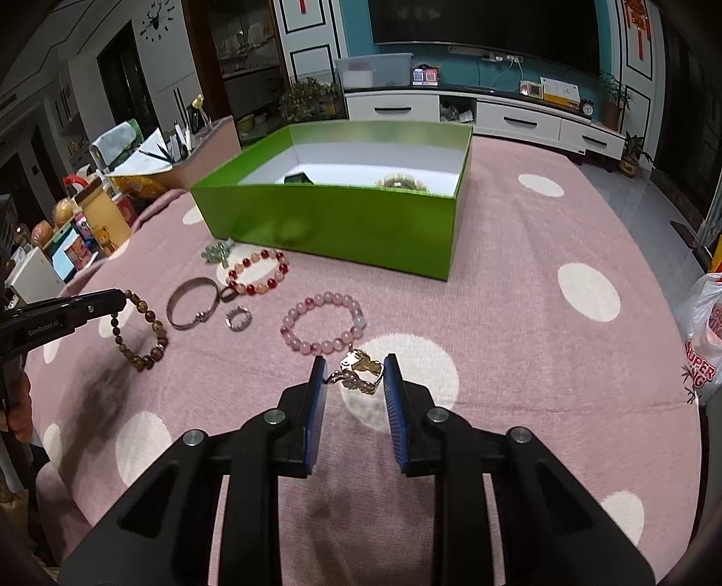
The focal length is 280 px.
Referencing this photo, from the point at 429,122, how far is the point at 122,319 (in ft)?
1.438

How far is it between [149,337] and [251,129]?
3445mm

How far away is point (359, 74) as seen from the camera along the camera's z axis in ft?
4.440

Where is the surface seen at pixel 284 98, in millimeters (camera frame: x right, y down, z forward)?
(-519, -1382, 1578)

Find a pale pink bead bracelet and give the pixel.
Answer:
(321,322)

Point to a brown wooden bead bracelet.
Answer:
[139,331]

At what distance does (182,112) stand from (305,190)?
3.030 metres

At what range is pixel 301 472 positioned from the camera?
0.061 meters

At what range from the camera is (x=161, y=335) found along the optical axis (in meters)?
0.205

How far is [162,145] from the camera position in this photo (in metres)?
0.435

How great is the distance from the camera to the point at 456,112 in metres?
1.444

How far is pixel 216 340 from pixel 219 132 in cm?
48.8

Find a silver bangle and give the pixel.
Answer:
(192,302)

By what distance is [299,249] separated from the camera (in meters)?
0.255

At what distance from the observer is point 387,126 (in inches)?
12.52

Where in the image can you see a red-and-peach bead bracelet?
[257, 272]

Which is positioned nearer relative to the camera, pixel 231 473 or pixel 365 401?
pixel 231 473

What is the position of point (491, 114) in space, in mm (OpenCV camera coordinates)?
(837, -1116, 1326)

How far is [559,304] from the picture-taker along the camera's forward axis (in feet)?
0.586

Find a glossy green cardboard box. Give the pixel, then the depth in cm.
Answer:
[334,221], 21.1 cm

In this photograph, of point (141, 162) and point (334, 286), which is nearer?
point (334, 286)

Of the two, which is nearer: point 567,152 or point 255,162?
point 255,162

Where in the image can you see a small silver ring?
[237, 319]
